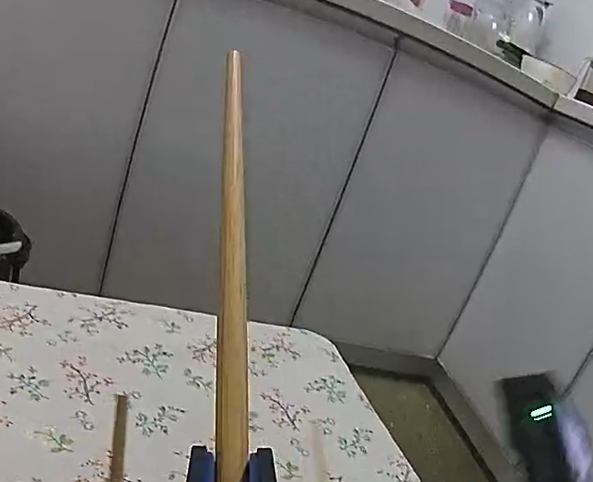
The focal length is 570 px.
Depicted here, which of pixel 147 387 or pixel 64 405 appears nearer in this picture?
pixel 64 405

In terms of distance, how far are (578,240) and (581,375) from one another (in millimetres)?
262

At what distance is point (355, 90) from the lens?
1023 mm

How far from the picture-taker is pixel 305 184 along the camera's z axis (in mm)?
1073

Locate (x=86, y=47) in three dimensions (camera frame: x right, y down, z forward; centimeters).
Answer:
(-33.7, -33.2, 86.2)

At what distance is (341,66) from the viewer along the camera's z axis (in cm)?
99.7

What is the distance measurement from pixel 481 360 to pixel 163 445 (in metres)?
0.93

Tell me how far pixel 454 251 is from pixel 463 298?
135 millimetres

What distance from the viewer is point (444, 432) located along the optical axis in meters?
1.21

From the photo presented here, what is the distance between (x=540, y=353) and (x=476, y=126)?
0.47 metres

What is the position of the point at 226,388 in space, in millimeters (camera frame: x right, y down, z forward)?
(-16, 34, 128)

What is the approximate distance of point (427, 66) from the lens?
103.8 cm

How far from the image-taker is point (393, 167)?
110.7 cm

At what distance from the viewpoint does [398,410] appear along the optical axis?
1228 millimetres

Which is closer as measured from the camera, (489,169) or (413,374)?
(489,169)

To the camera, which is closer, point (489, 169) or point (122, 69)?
point (122, 69)

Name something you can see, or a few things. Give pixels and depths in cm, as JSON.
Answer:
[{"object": "single stick", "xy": [115, 472], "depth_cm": 38.7}]

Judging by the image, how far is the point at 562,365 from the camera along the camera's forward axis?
38.71 inches
